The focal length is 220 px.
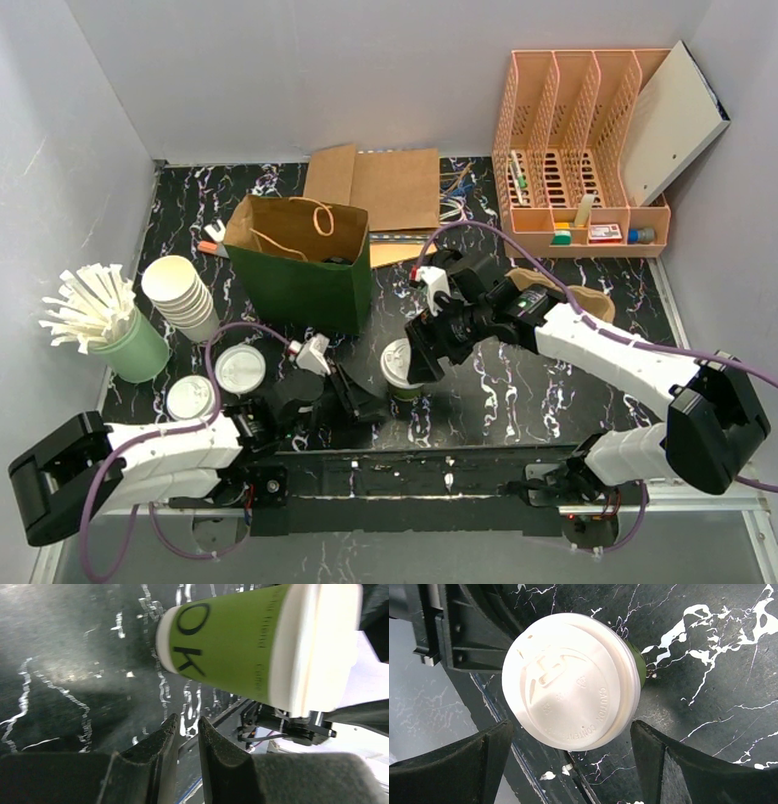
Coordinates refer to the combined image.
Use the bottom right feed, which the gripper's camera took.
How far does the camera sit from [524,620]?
0.283 metres

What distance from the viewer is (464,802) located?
0.088 metres

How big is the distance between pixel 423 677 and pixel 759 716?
1.648 ft

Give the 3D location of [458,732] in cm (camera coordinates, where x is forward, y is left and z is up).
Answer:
(39.2, 22.1, -6.9)

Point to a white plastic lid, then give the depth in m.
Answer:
(569,695), 0.133 m

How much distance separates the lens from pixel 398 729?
0.499 metres

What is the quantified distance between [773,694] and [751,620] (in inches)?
2.50

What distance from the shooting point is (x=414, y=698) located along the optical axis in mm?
442

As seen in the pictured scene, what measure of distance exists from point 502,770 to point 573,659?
0.077m

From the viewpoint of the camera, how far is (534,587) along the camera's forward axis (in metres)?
0.267

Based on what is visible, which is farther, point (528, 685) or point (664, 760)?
point (528, 685)

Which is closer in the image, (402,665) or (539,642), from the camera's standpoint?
(539,642)

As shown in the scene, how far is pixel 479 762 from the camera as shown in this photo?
0.101 metres

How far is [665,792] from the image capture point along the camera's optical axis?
0.297 ft

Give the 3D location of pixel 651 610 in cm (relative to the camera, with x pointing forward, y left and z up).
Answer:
(21.5, -6.5, 8.0)

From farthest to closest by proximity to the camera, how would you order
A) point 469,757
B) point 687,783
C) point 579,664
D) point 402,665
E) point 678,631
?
point 402,665 > point 678,631 > point 579,664 > point 469,757 > point 687,783

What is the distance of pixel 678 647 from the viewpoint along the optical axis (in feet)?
0.690

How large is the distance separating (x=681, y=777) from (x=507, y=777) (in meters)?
0.338
